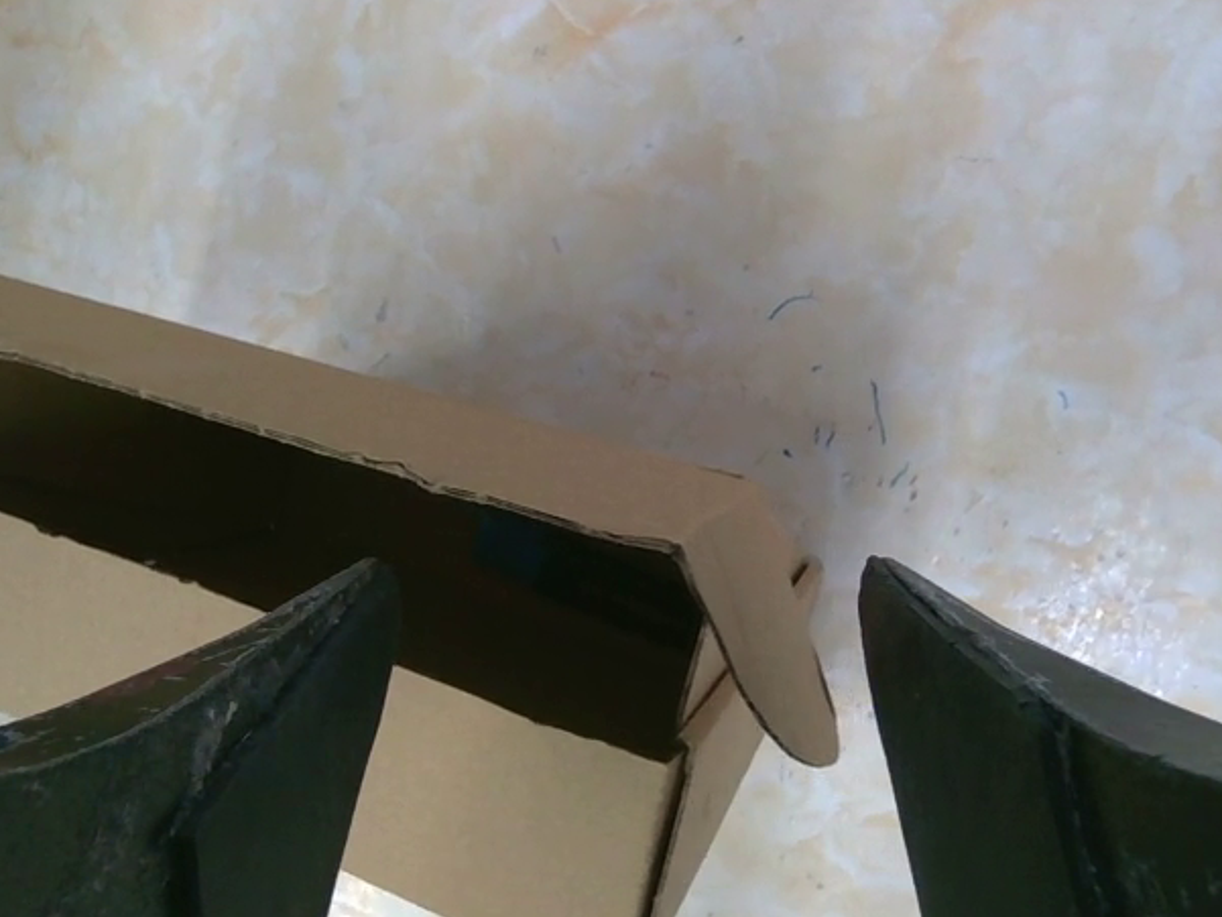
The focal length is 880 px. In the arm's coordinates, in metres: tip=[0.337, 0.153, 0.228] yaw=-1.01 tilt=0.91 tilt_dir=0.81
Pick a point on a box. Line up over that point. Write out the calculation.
Box: at (133, 474)
Spot straight below the gripper: (797, 507)
Gap right in the picture ≈ -0.197 m
Gap up in the picture ≈ 0.014 m
Picture right, in the arm's axes = (cos(yaw), sin(yaw)) = (cos(-1.01), sin(-1.01)) = (0.532, -0.847)
Picture up, in the arm's axes = (-sin(yaw), cos(yaw)) = (0.847, 0.532)
Move = gap right * picture right + gap up * picture up = -0.197 * (0.532, -0.847) + 0.014 * (0.847, 0.532) = (-0.093, 0.174) m
Target = tip + move = (0.337, 0.153) + (-0.093, 0.174) = (0.244, 0.327) m
Length of the move = sqrt((-0.093)^2 + 0.174^2) = 0.197 m
Lined up before the move (within 0.02 m)? 0.197 >= 0.02, so no
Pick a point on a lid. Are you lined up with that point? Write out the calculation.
Lid: at (576, 480)
Spot straight below the gripper: (797, 507)
Gap right in the picture ≈ -0.014 m
Gap up in the picture ≈ 0.016 m
Picture right, in the arm's axes = (cos(yaw), sin(yaw)) = (cos(-1.01), sin(-1.01)) = (0.532, -0.847)
Picture up, in the arm's axes = (-sin(yaw), cos(yaw)) = (0.847, 0.532)
Move = gap right * picture right + gap up * picture up = -0.014 * (0.532, -0.847) + 0.016 * (0.847, 0.532) = (0.006, 0.020) m
Target = tip + move = (0.337, 0.153) + (0.006, 0.020) = (0.343, 0.173) m
Length of the move = sqrt(0.006^2 + 0.020^2) = 0.021 m
Lined up (within 0.02 m)? 0.021 >= 0.02, so no
